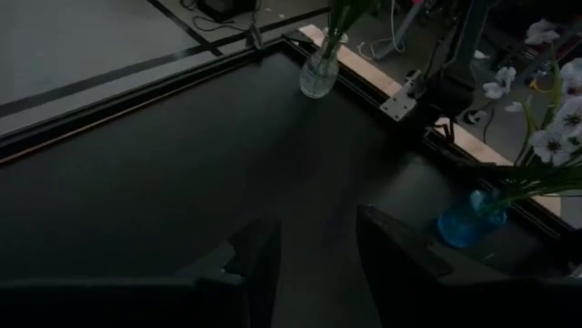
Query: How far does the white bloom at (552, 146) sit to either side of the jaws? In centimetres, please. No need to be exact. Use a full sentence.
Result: Compared with the fingertips, the white bloom at (552, 146) sits off to the side by 22 centimetres to the right.
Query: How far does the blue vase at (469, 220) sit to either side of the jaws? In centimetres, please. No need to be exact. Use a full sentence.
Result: Compared with the fingertips, the blue vase at (469, 220) sits off to the side by 27 centimetres to the right.
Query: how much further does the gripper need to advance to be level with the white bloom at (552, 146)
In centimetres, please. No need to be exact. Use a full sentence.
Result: Projected onto the approach axis, the distance from the fingertips to the white bloom at (552, 146) comes to 16 centimetres.
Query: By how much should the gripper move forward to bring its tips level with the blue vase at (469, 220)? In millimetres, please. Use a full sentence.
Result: Looking down the gripper's axis, the fingertips are behind the blue vase at (469, 220) by 309 millimetres.
